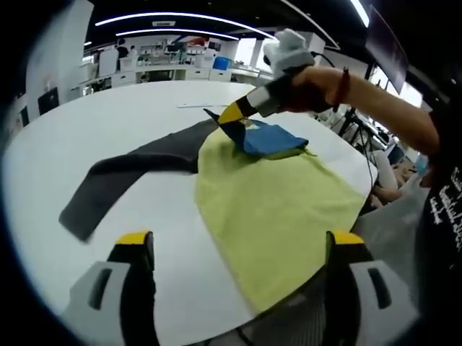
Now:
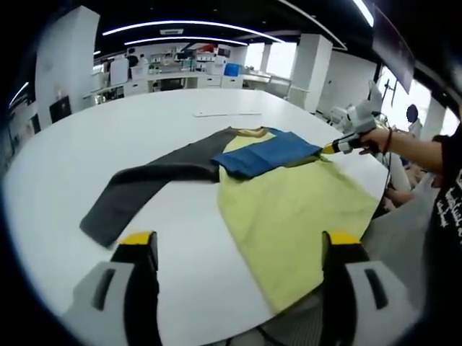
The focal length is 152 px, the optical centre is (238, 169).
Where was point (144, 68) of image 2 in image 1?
[133, 59]
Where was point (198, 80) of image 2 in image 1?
[186, 72]
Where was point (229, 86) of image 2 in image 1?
[216, 79]
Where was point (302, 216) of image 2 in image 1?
[285, 211]
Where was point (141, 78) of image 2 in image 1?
[129, 70]
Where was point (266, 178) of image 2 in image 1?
[246, 170]
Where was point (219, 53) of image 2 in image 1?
[209, 46]
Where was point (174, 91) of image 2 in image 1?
[160, 83]
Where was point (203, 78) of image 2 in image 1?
[192, 71]
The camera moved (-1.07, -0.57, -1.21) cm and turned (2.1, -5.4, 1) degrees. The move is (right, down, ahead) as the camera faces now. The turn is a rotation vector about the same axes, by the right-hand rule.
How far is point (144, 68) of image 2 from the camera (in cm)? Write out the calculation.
In image 1: (133, 59)
Lens distortion: too large to triangulate
Depth ≈ 157.0 cm
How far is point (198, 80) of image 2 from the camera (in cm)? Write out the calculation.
In image 1: (186, 72)
Lens distortion: too large to triangulate
Depth ≈ 205.3 cm
